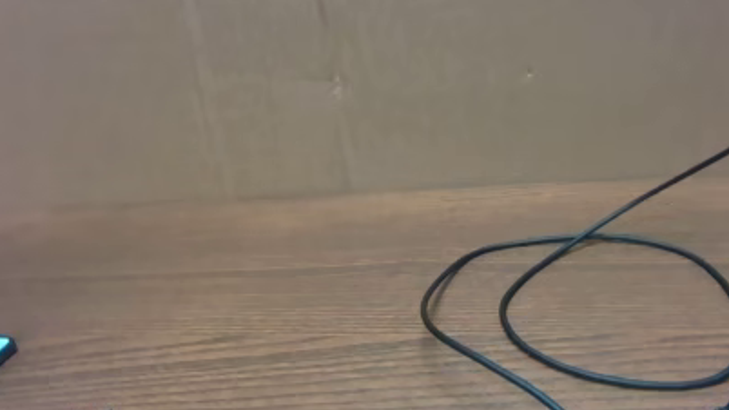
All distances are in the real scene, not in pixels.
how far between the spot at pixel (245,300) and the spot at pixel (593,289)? It's about 27.2 cm.
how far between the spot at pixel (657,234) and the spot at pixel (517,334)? It's about 18.4 cm.
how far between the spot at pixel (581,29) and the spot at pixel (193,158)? It's about 42.8 cm.
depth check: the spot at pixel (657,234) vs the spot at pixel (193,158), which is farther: It's the spot at pixel (193,158).
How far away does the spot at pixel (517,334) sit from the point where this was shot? 38.2 cm, roughly.
